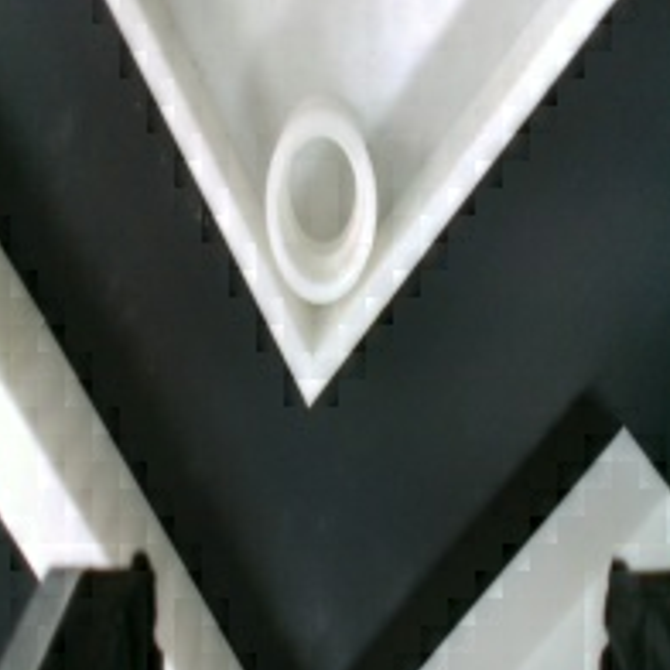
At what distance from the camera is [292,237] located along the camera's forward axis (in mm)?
165

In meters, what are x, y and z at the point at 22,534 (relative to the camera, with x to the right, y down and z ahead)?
(-0.099, 0.035, 0.173)

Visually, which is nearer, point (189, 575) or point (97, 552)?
point (97, 552)

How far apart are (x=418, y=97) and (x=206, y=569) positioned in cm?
12.4

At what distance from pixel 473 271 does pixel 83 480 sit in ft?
0.443

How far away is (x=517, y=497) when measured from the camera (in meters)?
0.204

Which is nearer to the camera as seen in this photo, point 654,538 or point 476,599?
point 654,538

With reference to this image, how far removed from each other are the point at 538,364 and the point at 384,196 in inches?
2.63

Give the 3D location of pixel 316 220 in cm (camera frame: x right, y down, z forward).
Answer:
(-0.6, -2.2, 18.1)

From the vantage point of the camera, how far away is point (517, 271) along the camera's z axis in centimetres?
18.8

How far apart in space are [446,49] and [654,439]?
11.5 centimetres

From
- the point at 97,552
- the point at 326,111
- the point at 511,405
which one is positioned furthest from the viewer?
the point at 511,405

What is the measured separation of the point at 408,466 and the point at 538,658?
0.056 m

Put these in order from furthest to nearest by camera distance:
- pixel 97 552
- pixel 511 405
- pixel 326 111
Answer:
1. pixel 511 405
2. pixel 97 552
3. pixel 326 111

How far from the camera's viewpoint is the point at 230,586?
0.679 ft

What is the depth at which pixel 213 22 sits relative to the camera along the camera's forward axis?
0.170 meters

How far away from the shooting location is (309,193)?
17.9 centimetres

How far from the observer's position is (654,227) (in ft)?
0.615

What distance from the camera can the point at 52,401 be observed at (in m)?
0.177

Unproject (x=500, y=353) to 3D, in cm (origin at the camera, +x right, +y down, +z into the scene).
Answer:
(6.0, 0.4, 19.3)

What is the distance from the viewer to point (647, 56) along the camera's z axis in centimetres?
17.7

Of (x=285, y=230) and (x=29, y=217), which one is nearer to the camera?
(x=285, y=230)
